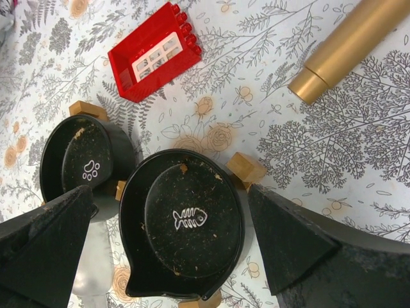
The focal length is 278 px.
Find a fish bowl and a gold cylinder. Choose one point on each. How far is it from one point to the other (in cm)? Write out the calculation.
Fish bowl: pixel (185, 221), depth ≈ 26.8 cm
Gold cylinder: pixel (352, 45), depth ≈ 20.8 cm
Gap across the image ≈ 19.2 cm
Depth gap = 26.8 - 20.8 = 6.0 cm
Straight-line distance = √(gap across the image² + depth gap²) = √(19.2² + 6.0²) = 20.1 cm
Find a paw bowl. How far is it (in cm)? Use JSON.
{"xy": [80, 164], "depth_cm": 35.7}
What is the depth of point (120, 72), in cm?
33.1
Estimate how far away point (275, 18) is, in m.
0.264
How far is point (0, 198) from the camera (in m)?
0.506
